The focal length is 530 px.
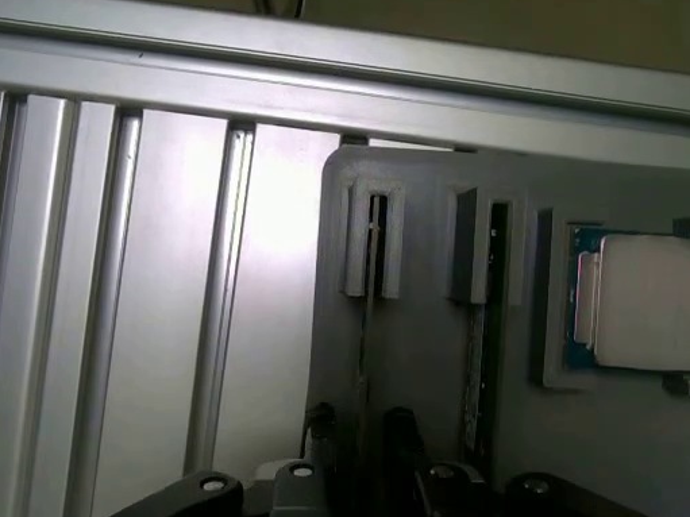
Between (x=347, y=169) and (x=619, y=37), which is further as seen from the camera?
(x=619, y=37)

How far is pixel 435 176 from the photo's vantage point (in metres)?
0.186

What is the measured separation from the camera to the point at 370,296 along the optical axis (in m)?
0.173

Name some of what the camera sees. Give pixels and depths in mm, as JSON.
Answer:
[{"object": "square silver processor chip", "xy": [652, 304], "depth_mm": 177}, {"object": "grey holder plate", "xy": [424, 385], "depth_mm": 182}, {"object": "ram", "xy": [363, 331], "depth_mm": 178}]

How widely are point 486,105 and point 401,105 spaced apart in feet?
0.105

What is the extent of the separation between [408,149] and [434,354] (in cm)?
7.3

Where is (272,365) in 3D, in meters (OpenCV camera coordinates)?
(-0.026, 0.038, 0.186)

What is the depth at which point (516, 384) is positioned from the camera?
0.604 feet

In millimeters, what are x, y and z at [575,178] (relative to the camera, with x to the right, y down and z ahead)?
(81, -28, 190)

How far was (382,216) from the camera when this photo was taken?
17.4 cm

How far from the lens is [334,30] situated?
191mm

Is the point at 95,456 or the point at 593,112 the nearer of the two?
the point at 95,456

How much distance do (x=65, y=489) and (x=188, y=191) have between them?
0.368ft

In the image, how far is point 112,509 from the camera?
0.179 meters

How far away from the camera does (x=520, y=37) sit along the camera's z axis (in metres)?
1.084

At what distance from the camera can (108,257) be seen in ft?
0.604

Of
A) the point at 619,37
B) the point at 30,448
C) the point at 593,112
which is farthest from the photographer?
the point at 619,37

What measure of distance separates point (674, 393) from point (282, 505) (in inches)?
6.09
